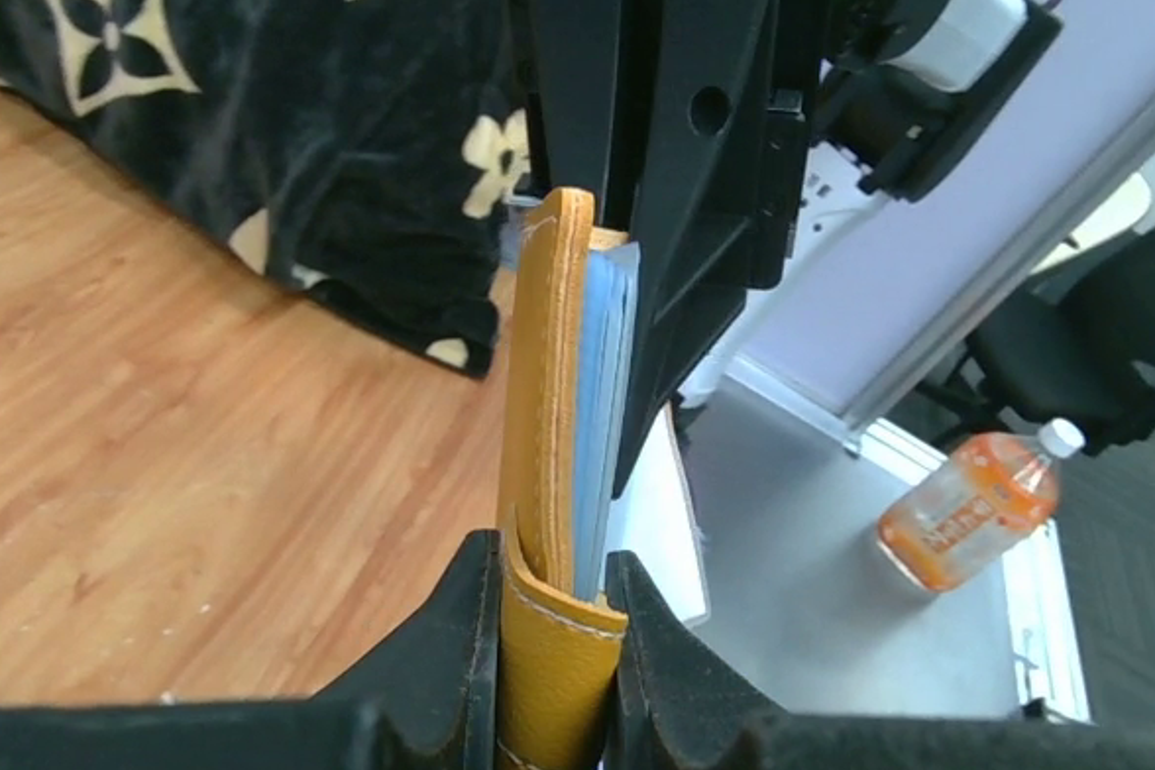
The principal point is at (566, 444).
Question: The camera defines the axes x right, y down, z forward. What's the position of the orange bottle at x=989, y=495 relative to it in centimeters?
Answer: (37.4, 4.5, 74.8)

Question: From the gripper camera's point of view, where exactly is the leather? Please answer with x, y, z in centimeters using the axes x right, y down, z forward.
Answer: (-0.1, 2.2, 9.8)

